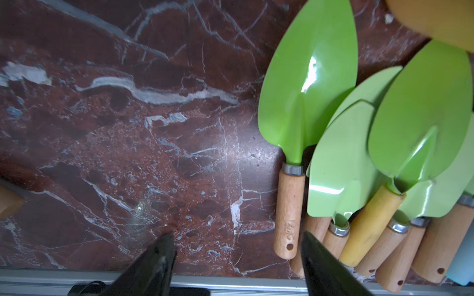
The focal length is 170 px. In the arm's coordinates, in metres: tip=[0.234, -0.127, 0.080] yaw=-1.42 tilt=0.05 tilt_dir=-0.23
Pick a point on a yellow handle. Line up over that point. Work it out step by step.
Yellow handle: pixel (371, 225)
Spot straight below the gripper: (234, 169)
Gap right in the image ≈ 0.128 m
Gap up in the image ≈ -0.042 m
Image right, in the arm's axes = (cos(yaw), sin(yaw)) = (cos(-1.42), sin(-1.42)) = (0.150, -0.989)
Image up, in the arm's axes = (-sin(yaw), cos(yaw)) = (0.989, 0.150)
Move = gap right × image right + gap up × image up = 0.128 × (0.150, -0.989) + (-0.042) × (0.989, 0.150) = (-0.022, -0.133) m
Goal = tip + move = (0.234, -0.127) + (-0.022, -0.133) = (0.212, -0.260) m
Length of the move = √((-0.022)² + (-0.133)²) = 0.135 m
Lined up already (within 0.02 m)? 0.135 ≥ 0.02, so no
